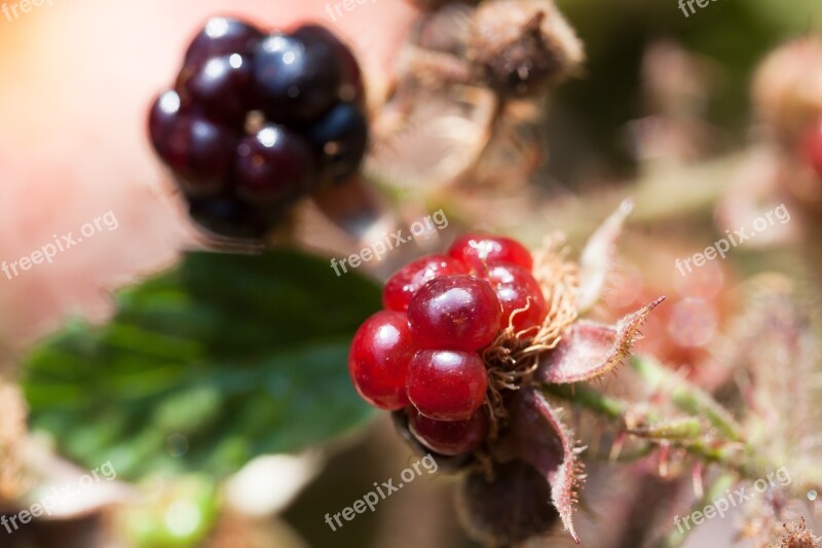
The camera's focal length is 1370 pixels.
* **the thorny stem seen at (651,415) z-depth:** 8.3 centimeters
* **required jaw opening for the ripe black blackberry:** 1.5 centimeters
* **width (the green leaf):** 1.6 centimeters
* **the ripe black blackberry camera range:** 9.3 centimeters
* **the dried sepal seen at (548,450) ↔ the ripe black blackberry seen at (260,122) distance:** 3.1 centimeters
* **Euclidean distance the green leaf seen at (204,367) to the thorny stem seen at (651,415):** 3.6 centimeters
* **which nearer the dried sepal seen at (548,450) or the green leaf:** The dried sepal
